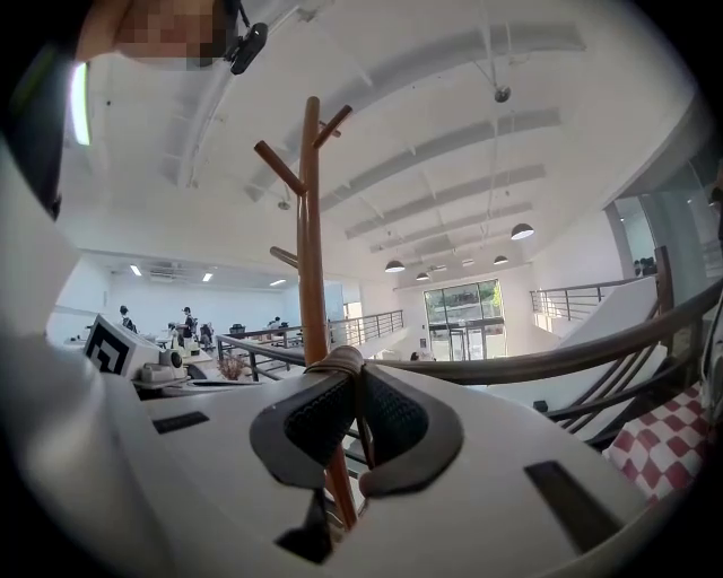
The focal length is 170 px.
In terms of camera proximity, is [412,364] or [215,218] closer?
[412,364]

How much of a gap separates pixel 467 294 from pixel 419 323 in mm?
2131

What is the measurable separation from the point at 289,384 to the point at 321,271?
0.506 ft

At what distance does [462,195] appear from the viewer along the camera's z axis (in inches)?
130.44

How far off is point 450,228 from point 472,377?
4.998 m

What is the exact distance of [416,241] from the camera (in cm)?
508.1

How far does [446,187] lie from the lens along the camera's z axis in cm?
326.9

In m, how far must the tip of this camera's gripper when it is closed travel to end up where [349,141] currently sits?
3.056

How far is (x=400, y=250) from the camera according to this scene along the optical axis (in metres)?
5.708

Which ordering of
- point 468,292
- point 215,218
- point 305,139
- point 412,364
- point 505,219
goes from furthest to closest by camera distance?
point 468,292, point 505,219, point 215,218, point 412,364, point 305,139

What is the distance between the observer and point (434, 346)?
641.4 centimetres

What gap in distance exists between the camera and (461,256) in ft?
19.002

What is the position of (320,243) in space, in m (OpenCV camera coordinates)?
(-0.057, -0.057, 0.220)

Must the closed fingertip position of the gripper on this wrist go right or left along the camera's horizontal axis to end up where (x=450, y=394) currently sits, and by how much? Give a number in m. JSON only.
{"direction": "right", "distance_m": 0.045}

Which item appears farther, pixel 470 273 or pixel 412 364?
pixel 470 273

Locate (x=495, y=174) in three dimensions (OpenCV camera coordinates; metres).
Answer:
(2.700, -2.299, 2.611)

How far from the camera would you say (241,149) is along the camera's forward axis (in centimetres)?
173.7

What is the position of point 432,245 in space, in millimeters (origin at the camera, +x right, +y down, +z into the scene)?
(2323, -1388, 5486)

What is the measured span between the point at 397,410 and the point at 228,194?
386.0 cm

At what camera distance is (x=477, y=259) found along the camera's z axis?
17.873 ft

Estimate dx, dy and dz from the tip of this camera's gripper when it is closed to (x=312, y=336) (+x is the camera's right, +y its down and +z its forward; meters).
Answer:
(-0.053, 0.006, 0.086)

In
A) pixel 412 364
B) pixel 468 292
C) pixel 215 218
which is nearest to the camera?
pixel 412 364

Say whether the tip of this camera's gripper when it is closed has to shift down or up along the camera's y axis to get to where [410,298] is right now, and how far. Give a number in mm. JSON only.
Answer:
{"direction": "down", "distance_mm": 427}

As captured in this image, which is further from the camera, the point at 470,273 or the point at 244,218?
the point at 470,273

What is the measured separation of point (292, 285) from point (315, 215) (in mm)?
5507

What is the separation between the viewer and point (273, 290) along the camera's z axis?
17.072 ft

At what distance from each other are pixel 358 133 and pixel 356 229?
2.751 meters
